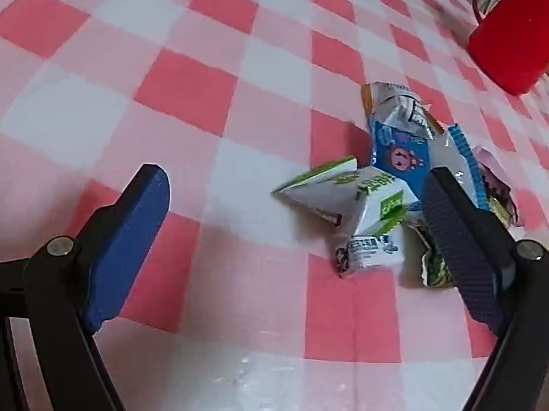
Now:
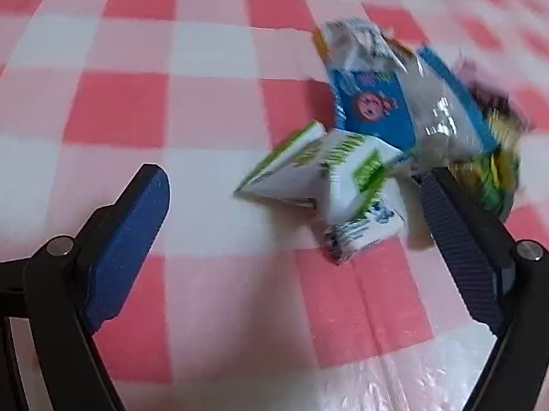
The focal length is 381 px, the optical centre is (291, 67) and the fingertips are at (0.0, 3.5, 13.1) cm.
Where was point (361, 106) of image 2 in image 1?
[393, 156]
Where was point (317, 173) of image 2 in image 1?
[353, 194]
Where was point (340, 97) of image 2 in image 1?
[376, 144]
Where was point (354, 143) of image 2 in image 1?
[387, 179]
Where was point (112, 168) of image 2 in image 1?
[172, 137]
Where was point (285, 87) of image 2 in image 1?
[331, 123]
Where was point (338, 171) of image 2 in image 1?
[370, 196]
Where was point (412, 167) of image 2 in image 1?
[419, 219]
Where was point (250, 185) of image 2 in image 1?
[288, 190]
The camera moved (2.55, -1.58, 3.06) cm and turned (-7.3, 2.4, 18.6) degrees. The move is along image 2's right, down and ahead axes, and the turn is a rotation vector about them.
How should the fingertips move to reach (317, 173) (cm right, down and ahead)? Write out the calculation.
In image 1: (353, 194)
Lens distortion: small
Corrected for the turn = (353, 194) rotated by (7.3, -2.4, -18.6) degrees = (364, 119)
Shift in y = 119 - 173 = -54 px
Pixels from centre = 119 - 67 = 52 px
Depth = (focal length × move down - pixels from centre × move ahead) / shift = (381 × (-1.58) - 52 × 3.06) / (-54) = (-601.98 - 159.12) / (-54) = -761.1 / (-54) = 14.1 cm
Right of the camera ≈ 1.0 cm
Down from the camera ≈ 4.1 cm
Offset = (right, down, depth) - fingertips = (1.0, 4.1, 14.1) - (0.0, 3.5, 13.1) = (1.0, 0.6, 1.0) cm
Is that point where the fingertips would close? maybe
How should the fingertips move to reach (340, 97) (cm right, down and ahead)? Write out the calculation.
In image 1: (376, 144)
Lens distortion: too large to triangulate
Depth ≈ 21.0 cm
Right of the camera = (x - centre x) × depth / focal length = (340 - 291) × 21.0 / 381 = 2.7 cm
Down from the camera = (y - centre y) × depth / focal length = (97 - 67) × 21.0 / 381 = 1.7 cm
Offset = (right, down, depth) - fingertips = (2.7, 1.7, 21.0) - (0.0, 3.5, 13.1) = (2.7, -1.8, 7.9) cm
Is that point where the fingertips would close? no
